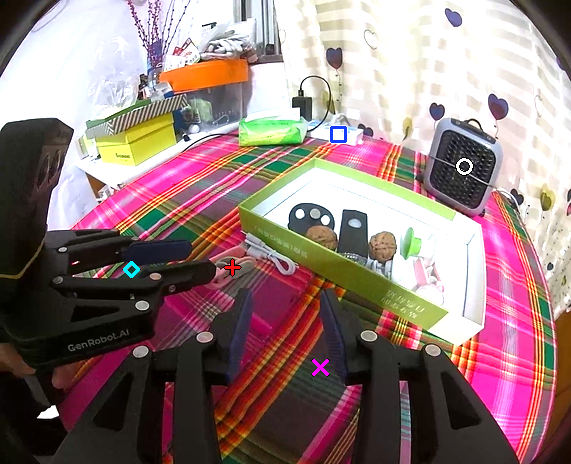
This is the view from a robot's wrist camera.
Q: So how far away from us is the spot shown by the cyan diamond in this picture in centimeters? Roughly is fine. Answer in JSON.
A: {"answer_cm": 19}
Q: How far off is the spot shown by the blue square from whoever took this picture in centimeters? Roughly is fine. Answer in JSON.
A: {"answer_cm": 43}
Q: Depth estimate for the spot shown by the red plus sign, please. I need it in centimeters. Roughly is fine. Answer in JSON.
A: {"answer_cm": 18}
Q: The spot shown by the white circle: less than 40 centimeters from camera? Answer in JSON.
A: {"answer": true}
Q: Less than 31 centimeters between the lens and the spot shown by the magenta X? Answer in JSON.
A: {"answer": true}
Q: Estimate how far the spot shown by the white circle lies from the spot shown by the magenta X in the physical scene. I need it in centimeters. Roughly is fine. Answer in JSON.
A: {"answer_cm": 31}
